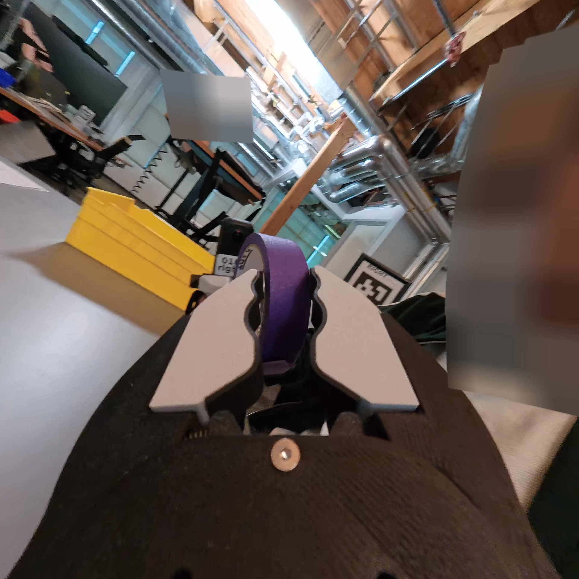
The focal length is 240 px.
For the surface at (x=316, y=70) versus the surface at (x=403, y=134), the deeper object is the surface at (x=403, y=134).
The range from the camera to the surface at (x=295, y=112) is 14.3ft.
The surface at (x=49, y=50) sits 13.4ft from the camera.
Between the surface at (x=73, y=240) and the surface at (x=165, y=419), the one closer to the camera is the surface at (x=165, y=419).
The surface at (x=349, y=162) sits 9.8ft from the camera.
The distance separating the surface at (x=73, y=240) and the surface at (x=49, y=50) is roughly 21.3ft.
